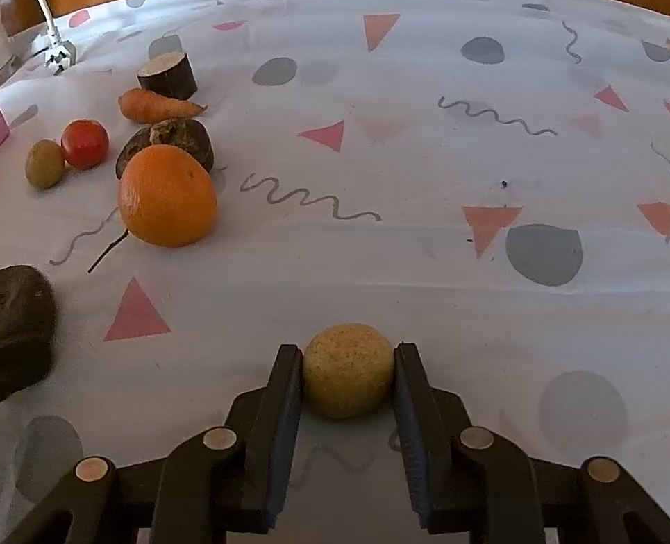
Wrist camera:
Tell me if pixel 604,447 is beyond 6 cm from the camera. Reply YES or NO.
YES
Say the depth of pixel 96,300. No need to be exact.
Approximately 15 cm
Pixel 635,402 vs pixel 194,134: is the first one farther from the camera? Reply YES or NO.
NO
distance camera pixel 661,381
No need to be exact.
Approximately 11 cm
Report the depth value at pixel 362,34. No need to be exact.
Approximately 26 cm
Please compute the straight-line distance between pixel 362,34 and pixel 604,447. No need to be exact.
Approximately 27 cm
